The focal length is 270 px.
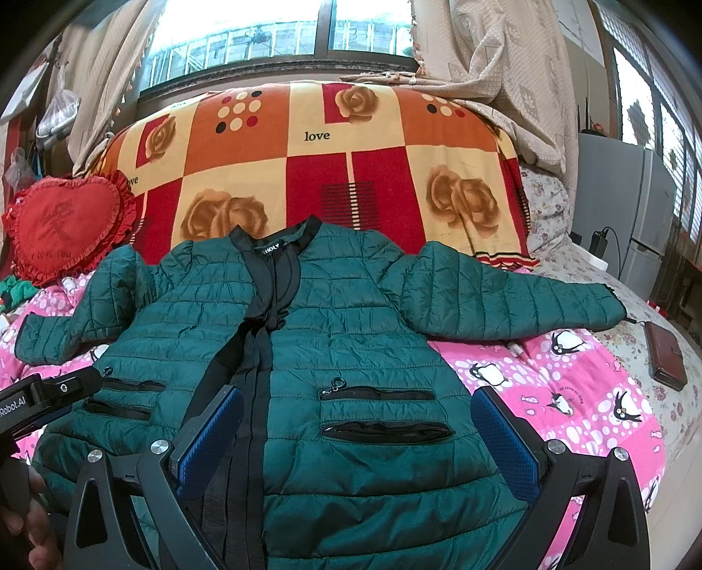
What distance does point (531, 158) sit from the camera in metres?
0.565

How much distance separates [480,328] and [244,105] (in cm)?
71.7

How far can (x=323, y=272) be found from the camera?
1.457 ft

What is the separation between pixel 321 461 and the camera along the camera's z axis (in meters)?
0.178

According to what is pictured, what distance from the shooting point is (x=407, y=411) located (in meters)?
0.238

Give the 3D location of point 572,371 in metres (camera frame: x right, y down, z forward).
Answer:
(0.323, 0.092, 0.291)

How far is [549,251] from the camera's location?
23.72 inches

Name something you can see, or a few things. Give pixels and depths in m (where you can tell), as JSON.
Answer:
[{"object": "dark green quilted jacket", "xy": [360, 333], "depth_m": 0.375}, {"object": "fridge", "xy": [632, 210]}, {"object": "brown wallet", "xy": [667, 355]}, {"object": "pockets", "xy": [381, 412], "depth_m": 0.233}, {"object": "pink penguin-print quilt", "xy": [570, 386], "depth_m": 0.285}, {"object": "red heart cushion", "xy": [61, 223]}]

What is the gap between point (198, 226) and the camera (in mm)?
501

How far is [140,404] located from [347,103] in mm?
701

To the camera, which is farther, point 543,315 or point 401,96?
point 401,96

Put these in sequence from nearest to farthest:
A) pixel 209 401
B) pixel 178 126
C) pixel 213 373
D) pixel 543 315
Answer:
pixel 209 401, pixel 213 373, pixel 543 315, pixel 178 126

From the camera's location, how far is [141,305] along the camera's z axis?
35.7 cm

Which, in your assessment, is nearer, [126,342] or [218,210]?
[126,342]

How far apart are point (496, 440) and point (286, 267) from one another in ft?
1.337

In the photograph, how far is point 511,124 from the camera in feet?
1.673

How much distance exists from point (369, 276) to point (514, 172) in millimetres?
493

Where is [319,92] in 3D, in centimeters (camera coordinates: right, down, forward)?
(-8.3, -53.8, 51.0)
